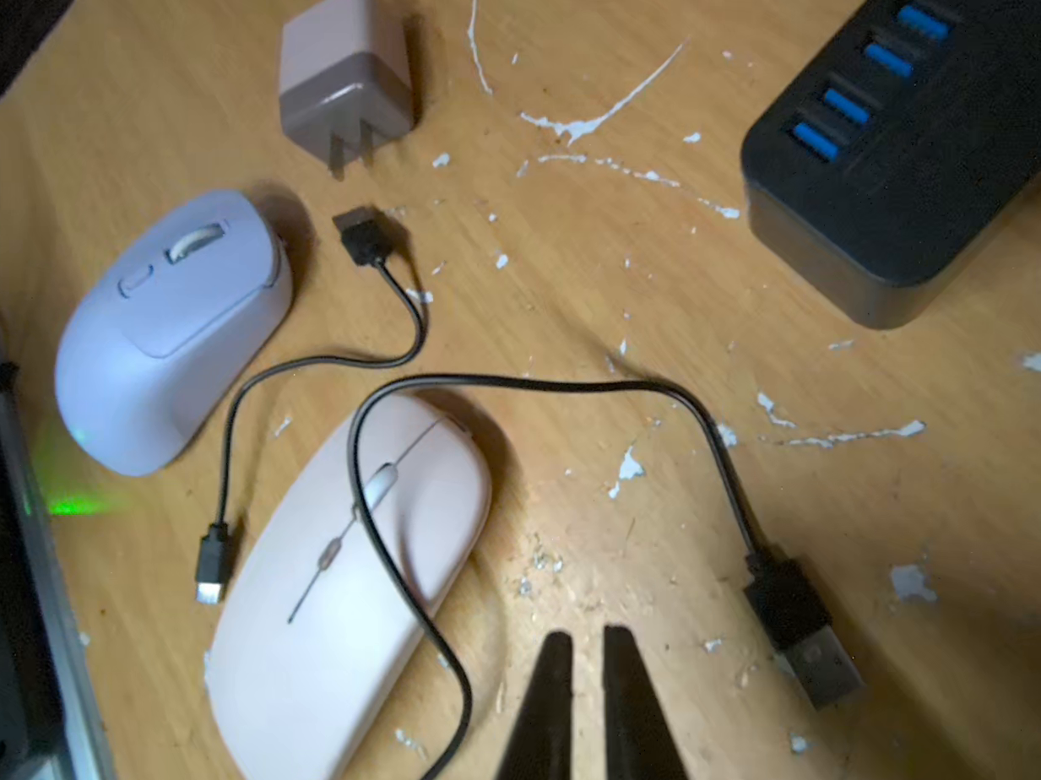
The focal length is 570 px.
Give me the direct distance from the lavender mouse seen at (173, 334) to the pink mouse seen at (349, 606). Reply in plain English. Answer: Going straight from the lavender mouse seen at (173, 334) to the pink mouse seen at (349, 606) covers 4.3 inches.
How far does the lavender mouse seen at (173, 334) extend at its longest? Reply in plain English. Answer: Based on the photo, the length of the lavender mouse seen at (173, 334) is estimated at 4.0 inches.
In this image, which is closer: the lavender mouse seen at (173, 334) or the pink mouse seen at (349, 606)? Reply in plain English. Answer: Depth-wise, of the lavender mouse seen at (173, 334) and the pink mouse seen at (349, 606), the nearer is the pink mouse.
